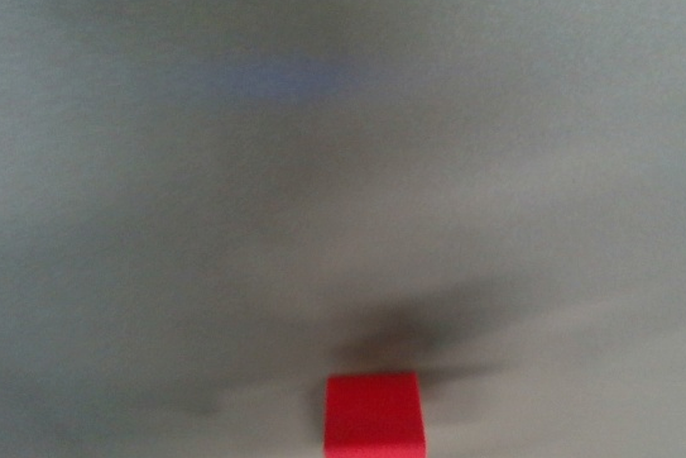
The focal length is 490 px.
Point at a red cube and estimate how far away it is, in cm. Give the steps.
Pixel: (374, 437)
Opposite edges: (325, 441), (424, 436)
Span in pixels = √((424 − 325)² + (441 − 436)²) = 99 px
Real span ≈ 3.4 cm
Depth = focal length × real span ÷ span in pixels = 490 × 3.4 ÷ 99 = 16.8 cm
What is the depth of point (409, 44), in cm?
12.1
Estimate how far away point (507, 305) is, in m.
0.171
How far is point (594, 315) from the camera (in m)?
0.176
